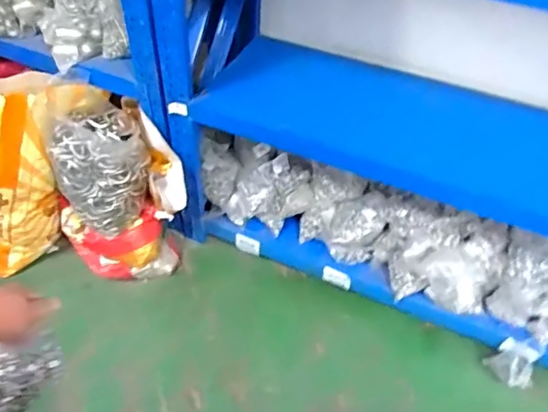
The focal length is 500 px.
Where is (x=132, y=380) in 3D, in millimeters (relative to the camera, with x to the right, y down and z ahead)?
(-375, 462, 1327)

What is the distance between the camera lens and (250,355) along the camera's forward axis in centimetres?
139.5

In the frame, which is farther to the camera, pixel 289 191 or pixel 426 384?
pixel 289 191

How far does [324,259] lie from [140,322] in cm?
56.4

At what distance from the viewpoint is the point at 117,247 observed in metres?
1.469

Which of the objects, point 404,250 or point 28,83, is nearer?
point 28,83

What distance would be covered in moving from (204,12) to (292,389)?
1047mm

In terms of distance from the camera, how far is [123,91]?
134.4cm

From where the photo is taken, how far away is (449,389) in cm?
130.6

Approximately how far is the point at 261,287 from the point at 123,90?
0.687 m

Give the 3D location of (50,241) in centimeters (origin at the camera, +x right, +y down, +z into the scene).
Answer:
(-68.9, 11.1, 154.9)

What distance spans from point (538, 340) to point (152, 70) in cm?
119.7

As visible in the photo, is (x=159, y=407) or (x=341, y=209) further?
(x=341, y=209)

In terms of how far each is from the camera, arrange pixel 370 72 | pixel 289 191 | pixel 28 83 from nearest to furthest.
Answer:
pixel 28 83
pixel 370 72
pixel 289 191

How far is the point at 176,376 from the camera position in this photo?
135.1 centimetres

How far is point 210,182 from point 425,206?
622 millimetres

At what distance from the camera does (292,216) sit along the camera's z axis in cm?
152.4

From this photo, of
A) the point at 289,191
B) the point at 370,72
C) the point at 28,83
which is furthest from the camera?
the point at 289,191

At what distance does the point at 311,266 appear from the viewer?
150.0 centimetres

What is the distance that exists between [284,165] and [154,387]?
2.381 feet

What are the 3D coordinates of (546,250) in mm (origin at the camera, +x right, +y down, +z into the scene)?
(700, 114, 1288)

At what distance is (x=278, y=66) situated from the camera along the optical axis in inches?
54.52

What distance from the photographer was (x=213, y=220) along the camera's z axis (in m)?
1.573
